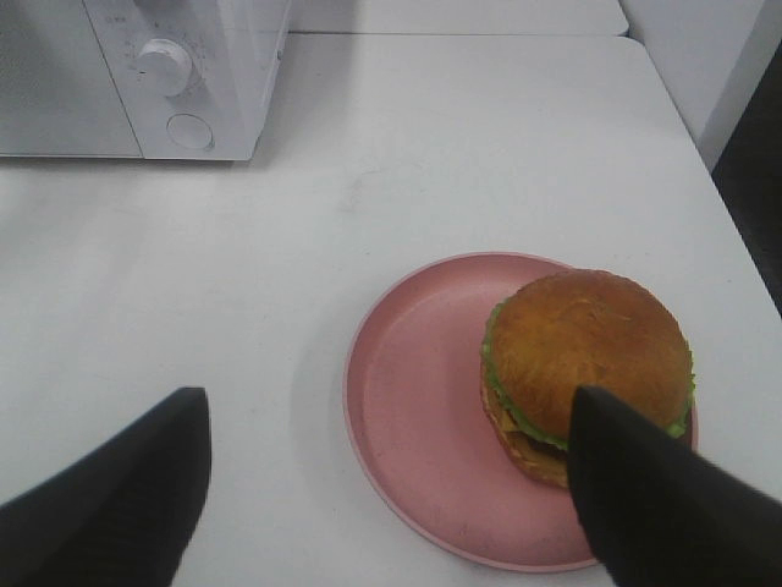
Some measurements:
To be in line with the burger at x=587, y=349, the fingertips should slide ten centimetres right.
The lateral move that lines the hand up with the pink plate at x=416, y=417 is two centimetres right.
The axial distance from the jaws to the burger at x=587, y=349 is seventeen centimetres.
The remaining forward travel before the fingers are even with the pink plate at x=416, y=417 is twenty-two centimetres.
